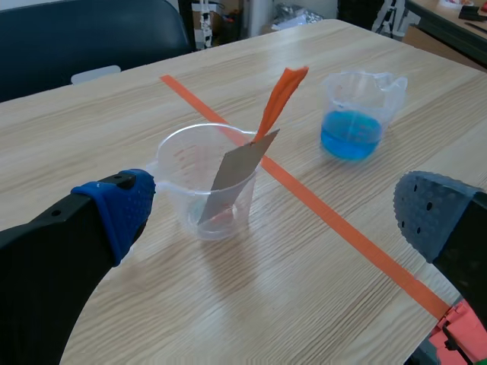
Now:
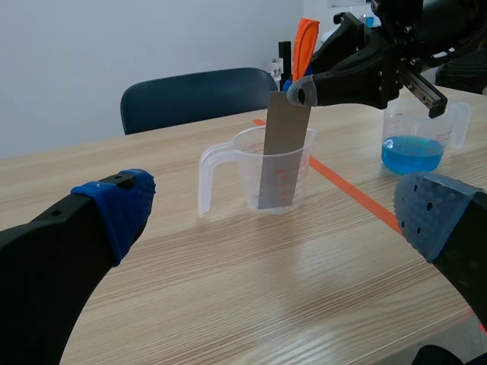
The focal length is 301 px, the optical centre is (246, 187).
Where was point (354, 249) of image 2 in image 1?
[313, 277]
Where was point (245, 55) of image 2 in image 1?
out of view
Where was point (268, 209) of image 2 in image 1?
[210, 230]
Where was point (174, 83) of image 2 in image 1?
[37, 17]
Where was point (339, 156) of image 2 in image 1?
hidden
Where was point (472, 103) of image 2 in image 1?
[388, 51]
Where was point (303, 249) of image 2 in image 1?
[261, 287]
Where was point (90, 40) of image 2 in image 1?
out of view
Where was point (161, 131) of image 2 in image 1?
[35, 99]
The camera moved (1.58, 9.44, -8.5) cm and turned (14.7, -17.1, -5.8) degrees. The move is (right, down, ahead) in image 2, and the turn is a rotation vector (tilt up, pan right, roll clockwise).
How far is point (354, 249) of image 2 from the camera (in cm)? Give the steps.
Match in image 1: (313, 277)
Lens distortion: small
Without the rotation = (313, 277) rotated by (-14.7, 17.1, 5.8) degrees = (418, 404)
Disparity in y = 404 - 249 = 155 px
Pixels from centre = 404 - 187 = 217 px
Depth = (focal length * move down - pixels from centre * move ahead) / disparity = (301 * 9.44 - 217 * (-8.5)) / 155 = (2841.44 - (-1844.5)) / 155 = 4685.94 / 155 = 30.2 cm
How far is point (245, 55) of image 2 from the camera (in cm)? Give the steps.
Match in image 1: out of view, so can't triangulate
Estimated depth: about 162.7 cm
